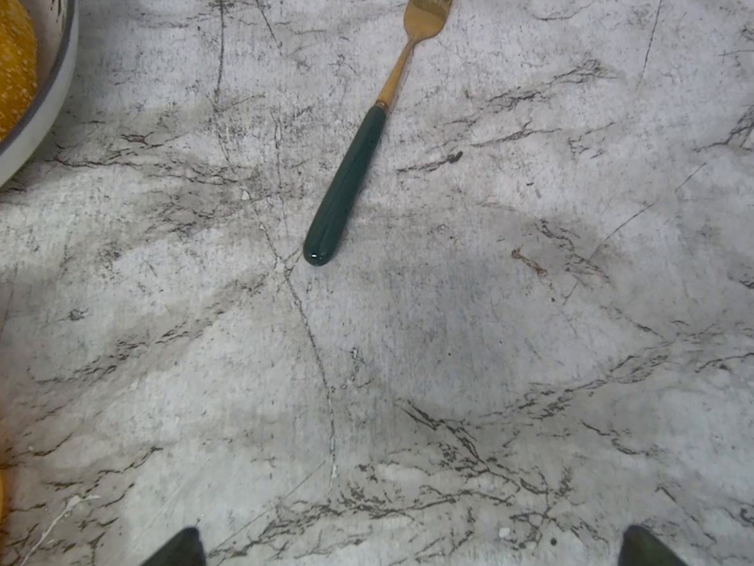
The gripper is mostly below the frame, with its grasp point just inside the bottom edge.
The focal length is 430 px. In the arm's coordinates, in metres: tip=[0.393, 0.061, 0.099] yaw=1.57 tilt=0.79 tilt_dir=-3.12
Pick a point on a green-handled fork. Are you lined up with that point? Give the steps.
Green-handled fork: pixel (346, 186)
Spot straight below the gripper: (420, 517)
Offset right in the picture: about -0.035 m
Offset up in the picture: about 0.140 m
Picture right, in the arm's axes = (cos(yaw), sin(yaw)) = (cos(1.57), sin(1.57)) = (0.001, 1.000)
Picture up, in the arm's axes = (-sin(yaw), cos(yaw)) = (-1.000, 0.001)
Move = offset right * picture right + offset up * picture up = -0.035 * (0.001, 1.000) + 0.140 * (-1.000, 0.001) = (-0.140, -0.035) m
Goal = tip + move = (0.393, 0.061) + (-0.140, -0.035) = (0.253, 0.026) m
Distance to move = sqrt((-0.140)^2 + (-0.035)^2) = 0.144 m
Lined up (within 0.02 m)? 0.144 >= 0.02, so no
